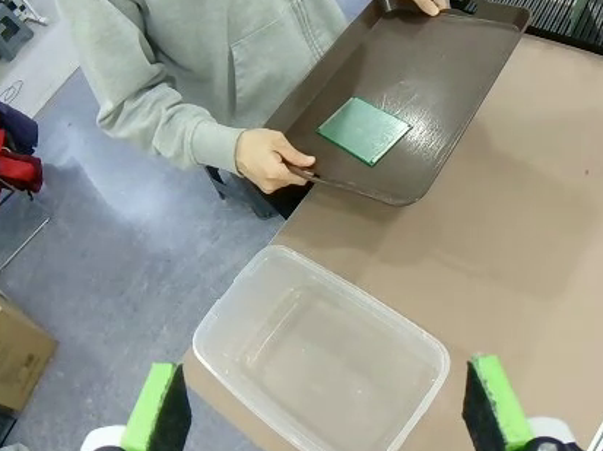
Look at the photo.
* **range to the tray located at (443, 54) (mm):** 736
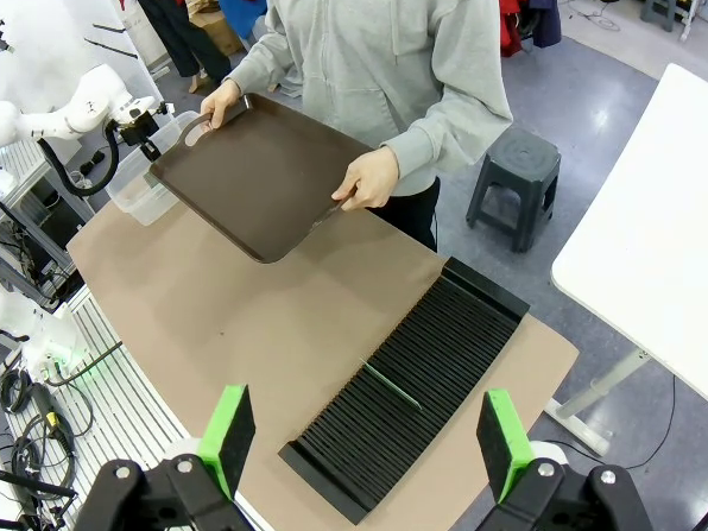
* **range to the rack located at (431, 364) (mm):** 714
